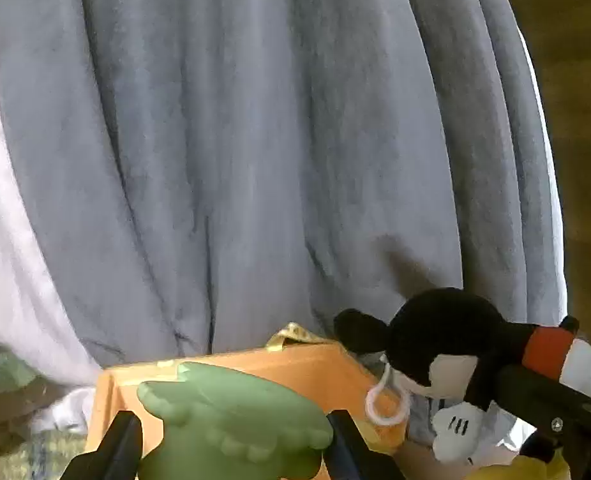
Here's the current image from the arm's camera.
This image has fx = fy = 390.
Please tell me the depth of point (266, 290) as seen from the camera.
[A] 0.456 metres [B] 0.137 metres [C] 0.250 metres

[A] 0.456 metres

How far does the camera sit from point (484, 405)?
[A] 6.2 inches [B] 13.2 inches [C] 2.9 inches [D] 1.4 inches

[A] 6.2 inches

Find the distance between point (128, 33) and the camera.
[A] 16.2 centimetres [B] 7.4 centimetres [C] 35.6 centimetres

[C] 35.6 centimetres

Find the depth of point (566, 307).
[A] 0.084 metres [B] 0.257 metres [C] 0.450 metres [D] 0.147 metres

[C] 0.450 metres

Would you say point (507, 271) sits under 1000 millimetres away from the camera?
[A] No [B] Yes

[B] Yes

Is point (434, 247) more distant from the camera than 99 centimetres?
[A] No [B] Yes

[A] No

